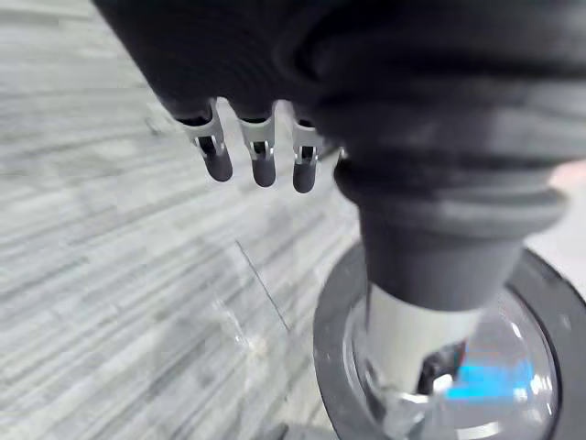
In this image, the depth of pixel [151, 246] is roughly 0.553 m.
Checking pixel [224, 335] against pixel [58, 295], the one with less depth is pixel [58, 295].
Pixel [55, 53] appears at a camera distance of 0.518 m.
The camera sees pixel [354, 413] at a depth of 0.434 m.
